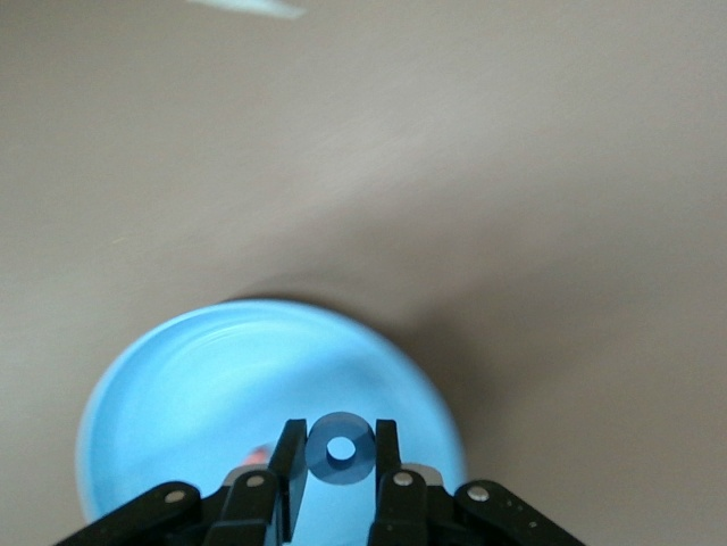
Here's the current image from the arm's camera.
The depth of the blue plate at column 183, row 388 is 23.5 centimetres.
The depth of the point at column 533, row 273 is 22.0 centimetres.
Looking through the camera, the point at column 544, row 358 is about 22.7 centimetres away.
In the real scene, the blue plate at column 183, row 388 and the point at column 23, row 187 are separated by 13.4 centimetres, point to point.
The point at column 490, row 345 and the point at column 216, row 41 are 20.2 centimetres apart.
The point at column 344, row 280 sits 22.6 centimetres from the camera.
